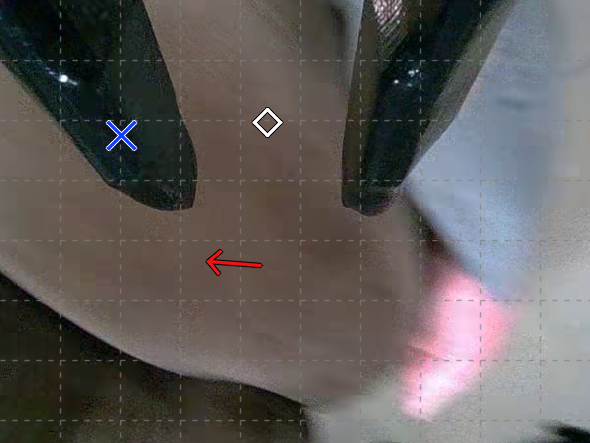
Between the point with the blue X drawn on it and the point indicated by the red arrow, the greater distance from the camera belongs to the point indicated by the red arrow.
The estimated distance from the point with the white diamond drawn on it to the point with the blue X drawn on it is 0.22 m.
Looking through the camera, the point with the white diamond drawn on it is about 0.28 m away.
